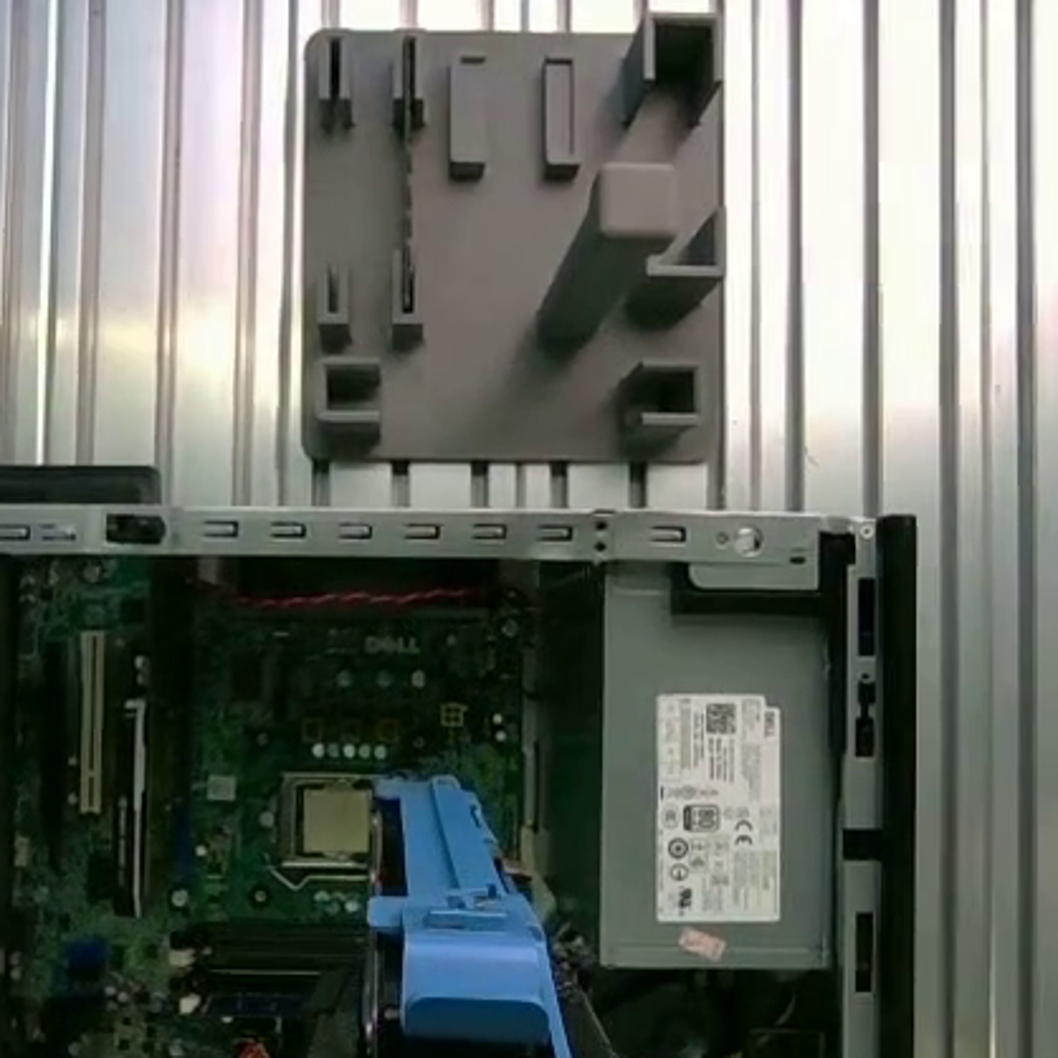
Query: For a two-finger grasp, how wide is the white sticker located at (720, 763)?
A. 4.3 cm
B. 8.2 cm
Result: A
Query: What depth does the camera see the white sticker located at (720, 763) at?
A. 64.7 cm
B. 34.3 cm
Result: B
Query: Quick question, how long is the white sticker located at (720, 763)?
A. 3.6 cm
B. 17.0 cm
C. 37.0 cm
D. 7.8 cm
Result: D
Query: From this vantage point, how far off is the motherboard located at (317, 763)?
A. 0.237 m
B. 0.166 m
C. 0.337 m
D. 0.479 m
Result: D
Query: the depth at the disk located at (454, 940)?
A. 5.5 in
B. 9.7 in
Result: A
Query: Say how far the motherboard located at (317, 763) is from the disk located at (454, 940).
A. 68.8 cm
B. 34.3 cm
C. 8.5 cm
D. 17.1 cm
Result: B
